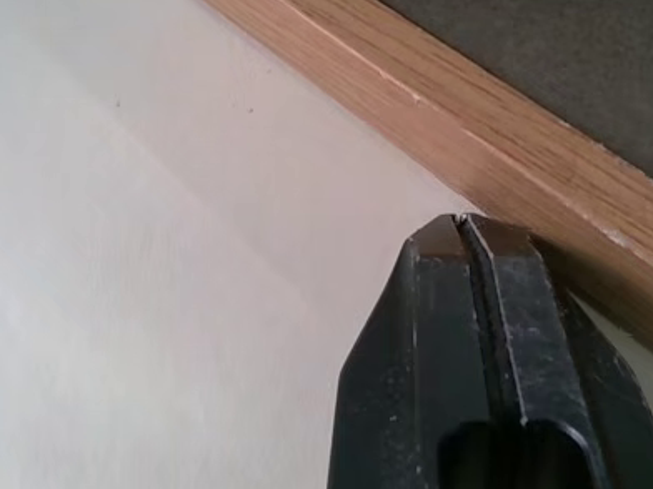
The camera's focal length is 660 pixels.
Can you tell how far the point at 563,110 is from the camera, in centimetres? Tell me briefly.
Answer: It's roughly 8.7 centimetres from the lens.
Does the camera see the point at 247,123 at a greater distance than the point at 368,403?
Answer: Yes
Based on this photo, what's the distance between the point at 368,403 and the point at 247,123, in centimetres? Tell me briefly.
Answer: approx 7.4 centimetres
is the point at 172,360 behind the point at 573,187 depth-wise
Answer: Yes
